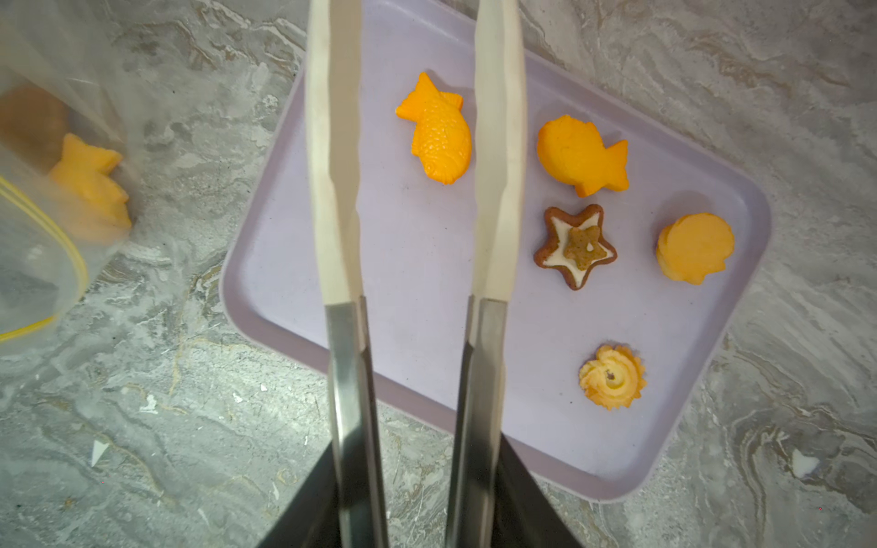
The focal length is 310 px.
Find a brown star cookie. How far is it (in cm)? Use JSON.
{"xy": [577, 248], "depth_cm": 18.8}
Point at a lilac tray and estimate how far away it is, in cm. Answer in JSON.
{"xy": [592, 450], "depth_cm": 21.7}
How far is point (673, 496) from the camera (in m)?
0.224
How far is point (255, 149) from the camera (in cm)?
19.9
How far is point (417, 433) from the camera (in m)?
0.217
